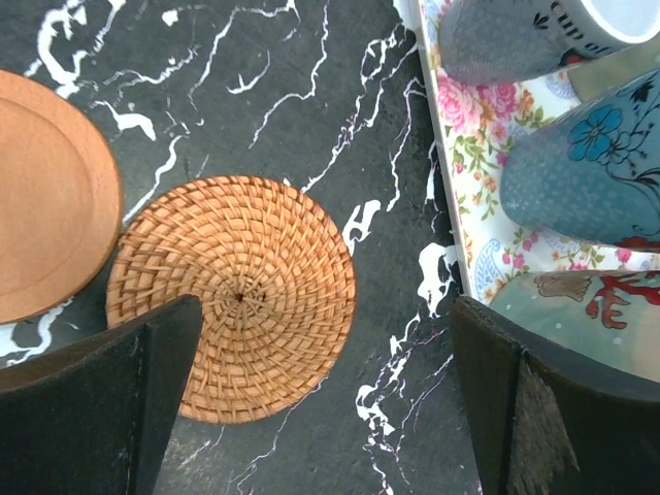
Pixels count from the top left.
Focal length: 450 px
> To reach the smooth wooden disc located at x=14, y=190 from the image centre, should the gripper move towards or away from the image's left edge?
towards
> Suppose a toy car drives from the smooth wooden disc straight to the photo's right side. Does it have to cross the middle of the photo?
yes
